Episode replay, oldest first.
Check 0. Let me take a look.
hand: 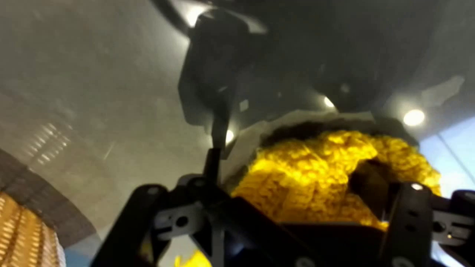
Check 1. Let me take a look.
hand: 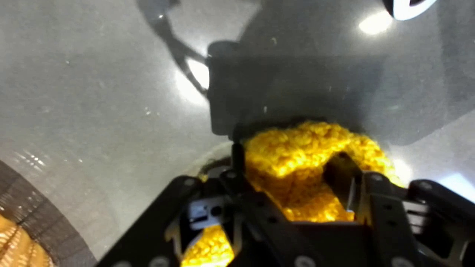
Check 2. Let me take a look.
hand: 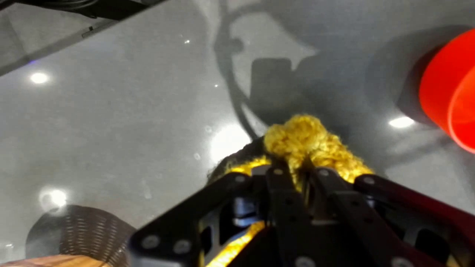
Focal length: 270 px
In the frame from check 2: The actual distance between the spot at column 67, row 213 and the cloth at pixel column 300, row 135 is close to 9.1 inches.
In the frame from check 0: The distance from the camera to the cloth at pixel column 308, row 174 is 5.3 inches.
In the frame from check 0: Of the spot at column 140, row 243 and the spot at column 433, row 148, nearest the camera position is the spot at column 140, row 243.
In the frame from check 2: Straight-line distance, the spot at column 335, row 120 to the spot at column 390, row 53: 2.1 inches.
